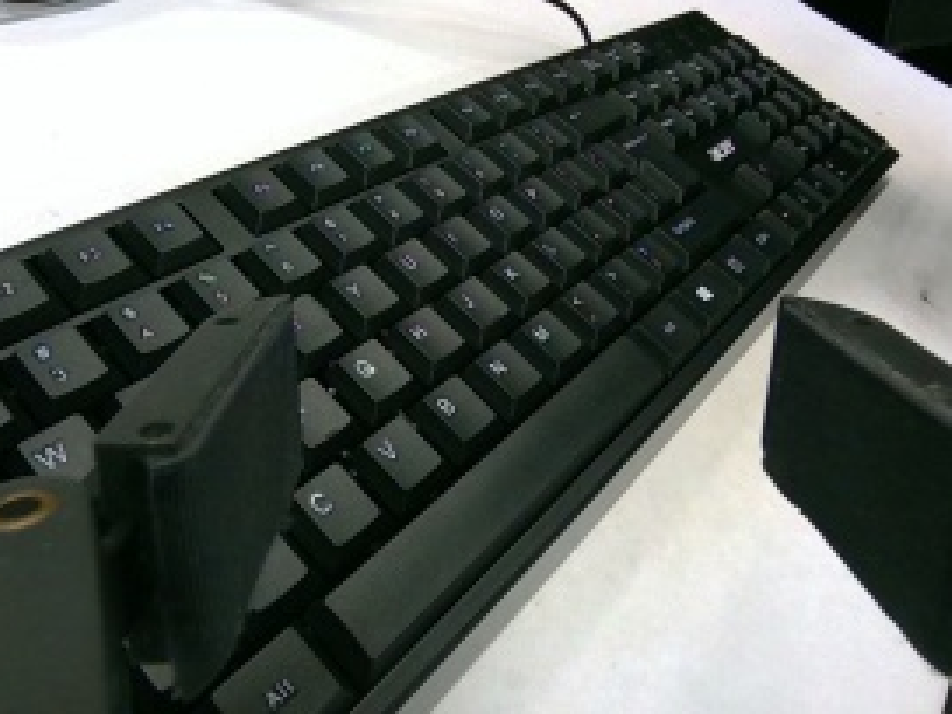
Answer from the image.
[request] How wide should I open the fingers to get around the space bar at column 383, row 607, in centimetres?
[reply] 1.5 cm
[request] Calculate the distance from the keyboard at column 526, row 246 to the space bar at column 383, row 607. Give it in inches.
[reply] 4.4 in
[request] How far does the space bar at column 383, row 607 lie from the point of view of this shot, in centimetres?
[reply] 14.1 cm
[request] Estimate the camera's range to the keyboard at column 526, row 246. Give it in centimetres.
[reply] 22.2 cm
